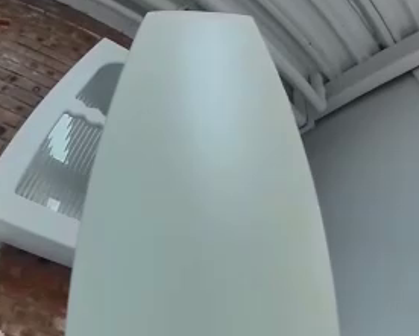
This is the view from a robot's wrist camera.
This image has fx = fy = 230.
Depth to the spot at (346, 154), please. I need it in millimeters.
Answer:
approx. 1394 mm
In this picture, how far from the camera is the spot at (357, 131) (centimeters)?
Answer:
approx. 143.0 cm
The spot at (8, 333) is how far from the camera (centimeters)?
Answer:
approx. 39.5 cm
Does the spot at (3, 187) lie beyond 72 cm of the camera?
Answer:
no
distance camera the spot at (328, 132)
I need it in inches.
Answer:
approx. 64.0 in
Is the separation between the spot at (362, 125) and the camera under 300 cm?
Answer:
yes
